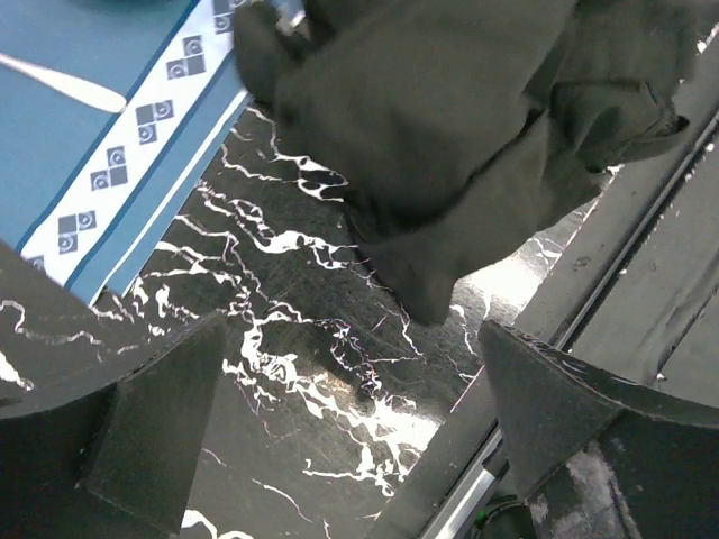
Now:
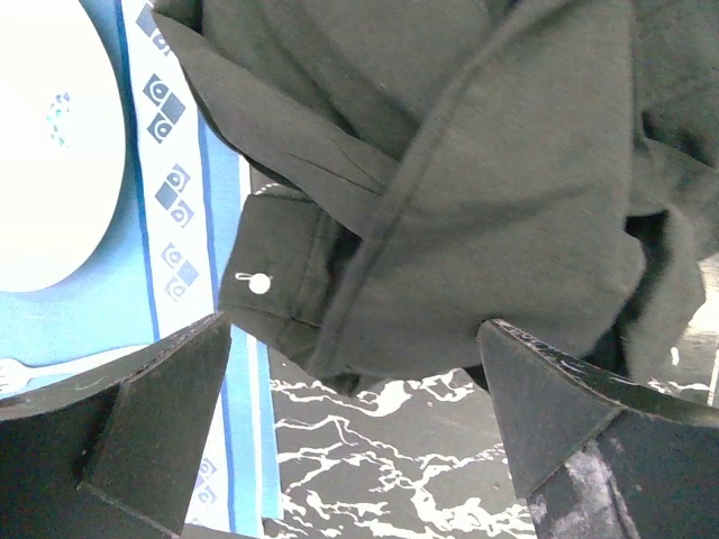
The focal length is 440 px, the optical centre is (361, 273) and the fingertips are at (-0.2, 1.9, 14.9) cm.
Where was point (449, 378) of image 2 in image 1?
[334, 250]
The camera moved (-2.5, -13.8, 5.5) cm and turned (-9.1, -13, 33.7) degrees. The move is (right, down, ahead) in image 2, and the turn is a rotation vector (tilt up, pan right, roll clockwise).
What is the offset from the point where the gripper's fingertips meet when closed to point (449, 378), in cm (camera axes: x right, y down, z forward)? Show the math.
In image 1: (334, 250)
Lens distortion: small
Corrected for the turn = (334, 250) rotated by (9.1, 13, -33.7) degrees = (400, 172)
Parallax in y = 172 - 378 = -206 px
Pixels from centre = 172 - 273 = -101 px
Depth = (focal length * move down - pixels from centre * move ahead) / parallax = (440 * (-13.8) - (-101) * 5.5) / (-206) = (-6072 - (-555.5)) / (-206) = -5516.5 / (-206) = 26.8 cm
Right of the camera = (x - centre x) * depth / focal length = (449 - 361) * 26.8 / 440 = 5.4 cm
Down from the camera = (y - centre y) * depth / focal length = (378 - 273) * 26.8 / 440 = 6.4 cm
Offset = (right, down, depth) - fingertips = (5.4, 6.4, 26.8) - (-0.2, 1.9, 14.9) = (5.6, 4.5, 11.9) cm
Between the fingers? no
